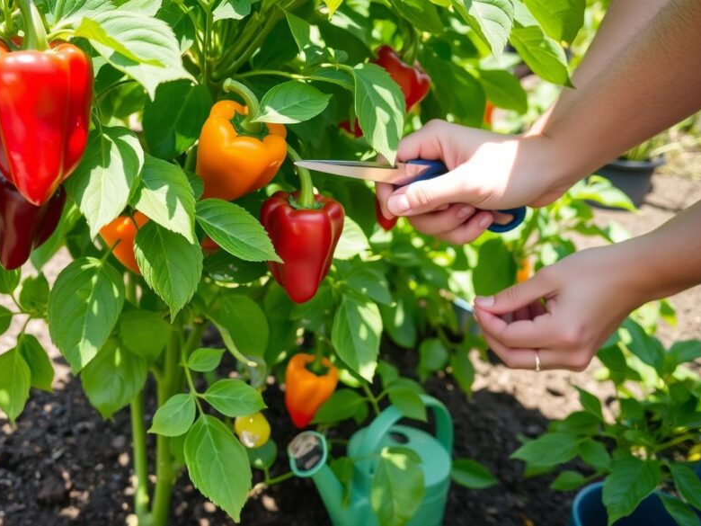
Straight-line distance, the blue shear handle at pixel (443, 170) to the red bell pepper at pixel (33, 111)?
The blue shear handle at pixel (443, 170) and the red bell pepper at pixel (33, 111) sit about 34.7 centimetres from each other.
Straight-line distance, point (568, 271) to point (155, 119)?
Point (568, 271) and point (155, 119) sit about 32.6 centimetres from each other.
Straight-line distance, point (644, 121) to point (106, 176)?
Point (644, 121) and point (106, 176) sit about 40.4 centimetres from each other.
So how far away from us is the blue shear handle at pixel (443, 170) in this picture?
In this image, the depth of the blue shear handle at pixel (443, 170) is roughly 76.3 centimetres.
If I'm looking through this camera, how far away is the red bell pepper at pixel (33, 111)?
The camera is separated from the red bell pepper at pixel (33, 111) by 54.1 centimetres.
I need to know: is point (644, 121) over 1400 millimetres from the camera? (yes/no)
No.
